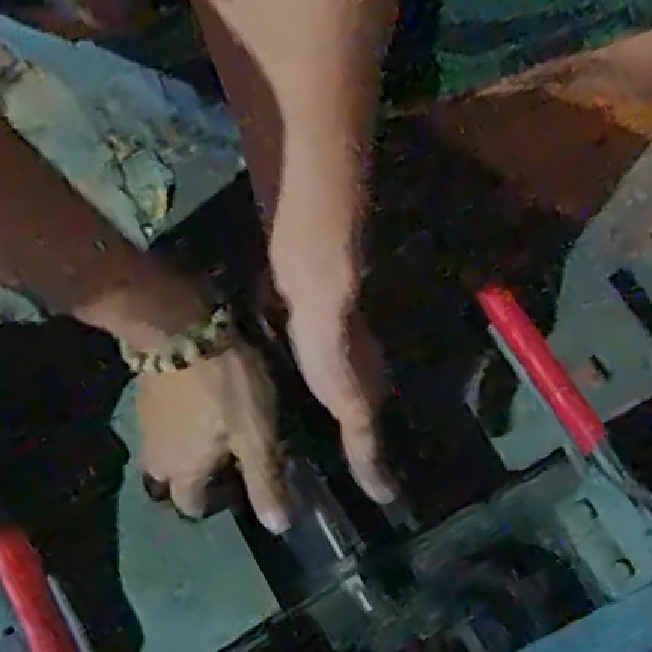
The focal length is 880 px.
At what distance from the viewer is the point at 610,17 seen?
0.405m

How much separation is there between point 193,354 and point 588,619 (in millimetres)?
271

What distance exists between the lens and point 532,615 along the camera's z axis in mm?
499

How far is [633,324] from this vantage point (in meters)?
0.625

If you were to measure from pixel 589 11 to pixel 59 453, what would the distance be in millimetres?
434

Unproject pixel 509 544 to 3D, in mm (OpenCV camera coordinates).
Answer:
(111, 133, 515)

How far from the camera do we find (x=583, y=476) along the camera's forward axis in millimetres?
500

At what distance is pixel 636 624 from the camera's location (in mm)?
475

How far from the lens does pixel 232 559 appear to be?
23.29 inches

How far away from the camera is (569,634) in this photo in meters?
0.488

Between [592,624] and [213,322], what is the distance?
0.903ft

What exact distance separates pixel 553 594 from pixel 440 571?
70 millimetres

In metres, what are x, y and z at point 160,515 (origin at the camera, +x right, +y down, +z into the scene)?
(-0.114, 0.133, 0.611)

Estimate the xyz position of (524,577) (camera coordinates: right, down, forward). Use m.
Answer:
(0.119, 0.151, 0.507)

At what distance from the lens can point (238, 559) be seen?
23.23 inches

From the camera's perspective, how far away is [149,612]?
1.935 ft

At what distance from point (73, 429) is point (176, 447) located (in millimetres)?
164
